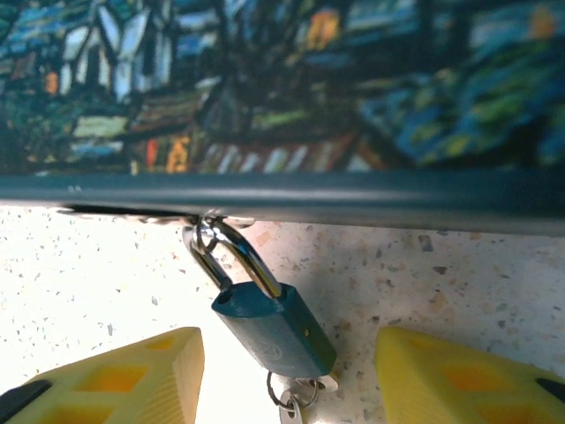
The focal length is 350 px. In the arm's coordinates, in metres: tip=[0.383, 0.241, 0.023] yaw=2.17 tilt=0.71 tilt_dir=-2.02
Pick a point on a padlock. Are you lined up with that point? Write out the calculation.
Padlock: at (263, 311)
Spot straight below the gripper: (288, 343)
Error right in the picture ≈ 0.002 m
Error up in the picture ≈ 0.011 m
Picture right, in the arm's axes = (cos(yaw), sin(yaw)) = (cos(2.17), sin(2.17)) = (-0.564, 0.826)
Picture up, in the arm's axes = (-sin(yaw), cos(yaw)) = (-0.826, -0.564)
Move = error right × picture right + error up × picture up = 0.002 × (-0.564, 0.826) + 0.011 × (-0.826, -0.564) = (-0.010, -0.005) m
New position = tip + move = (0.383, 0.241) + (-0.010, -0.005) = (0.373, 0.236) m
Distance to move = √((-0.010)² + (-0.005)²) = 0.011 m
Lined up (within 0.02 m)? 0.011 < 0.02, so yes
